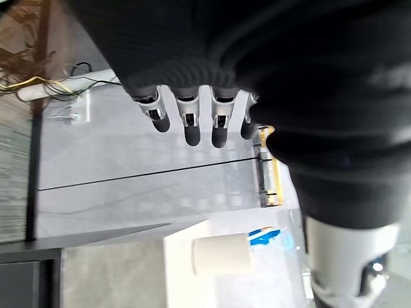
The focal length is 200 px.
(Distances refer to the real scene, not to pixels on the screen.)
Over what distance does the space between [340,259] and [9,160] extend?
40.53 inches

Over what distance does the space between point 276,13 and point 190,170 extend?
0.718m

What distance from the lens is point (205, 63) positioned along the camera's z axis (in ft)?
0.218

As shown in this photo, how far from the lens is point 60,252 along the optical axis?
0.311m

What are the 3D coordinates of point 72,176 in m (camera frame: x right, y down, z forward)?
(-0.526, 0.042, 0.771)

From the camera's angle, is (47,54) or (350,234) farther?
(47,54)

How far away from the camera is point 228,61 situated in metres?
0.062

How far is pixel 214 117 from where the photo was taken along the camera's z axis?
138mm

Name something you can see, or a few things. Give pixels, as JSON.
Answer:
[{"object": "cup", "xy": [221, 255]}]

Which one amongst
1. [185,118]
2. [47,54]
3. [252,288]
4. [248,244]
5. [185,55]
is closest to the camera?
[185,55]

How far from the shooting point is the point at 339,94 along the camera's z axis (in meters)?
0.049

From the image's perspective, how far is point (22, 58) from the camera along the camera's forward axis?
0.760 metres

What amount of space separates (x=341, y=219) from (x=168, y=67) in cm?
8.1

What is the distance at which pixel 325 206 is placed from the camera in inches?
2.75

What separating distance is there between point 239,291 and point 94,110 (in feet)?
2.884

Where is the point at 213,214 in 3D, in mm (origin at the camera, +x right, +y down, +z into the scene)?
(18, 179, 727)

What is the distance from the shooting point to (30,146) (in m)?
0.799

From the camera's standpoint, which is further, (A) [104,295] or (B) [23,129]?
(B) [23,129]
